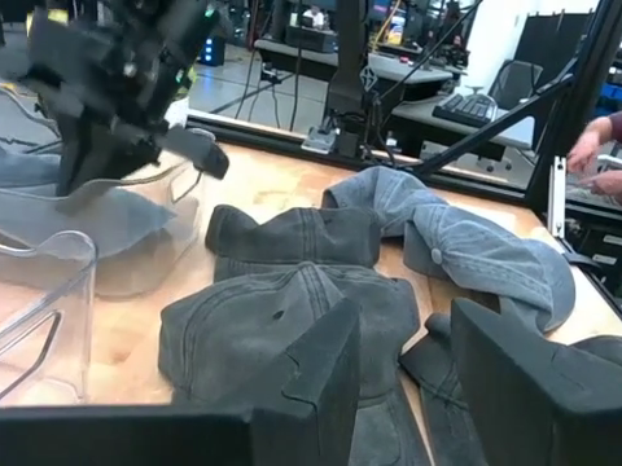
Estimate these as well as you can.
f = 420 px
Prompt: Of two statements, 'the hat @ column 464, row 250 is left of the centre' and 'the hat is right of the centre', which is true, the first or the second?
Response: the second

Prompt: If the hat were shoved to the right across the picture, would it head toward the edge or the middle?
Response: the edge

